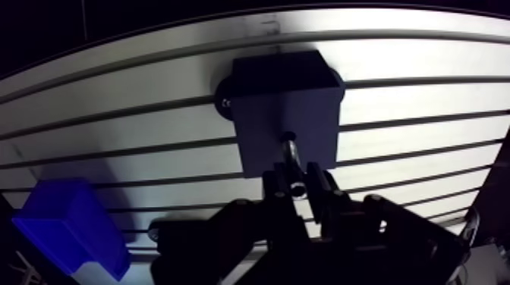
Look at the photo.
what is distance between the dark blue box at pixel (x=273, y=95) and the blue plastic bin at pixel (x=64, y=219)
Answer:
10.4 in
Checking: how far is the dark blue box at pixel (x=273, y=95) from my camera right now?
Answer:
7.3 in
